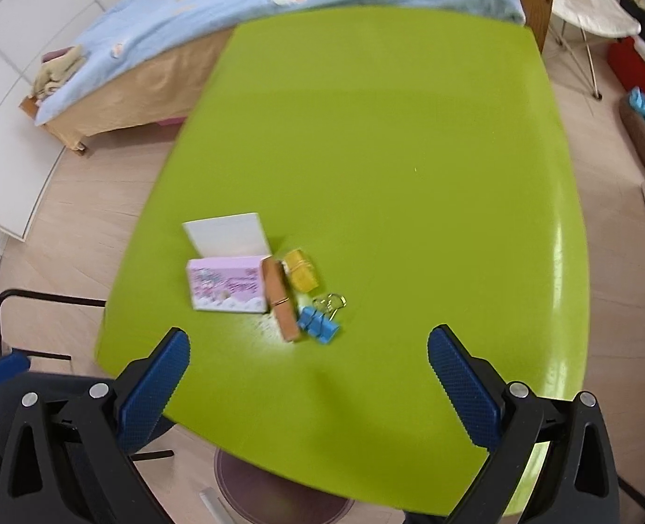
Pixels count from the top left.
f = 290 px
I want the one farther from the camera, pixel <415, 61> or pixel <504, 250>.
pixel <415, 61>
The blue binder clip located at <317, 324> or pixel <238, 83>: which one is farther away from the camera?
pixel <238, 83>
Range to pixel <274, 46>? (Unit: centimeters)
32.3 cm
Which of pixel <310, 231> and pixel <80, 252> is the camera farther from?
pixel <80, 252>
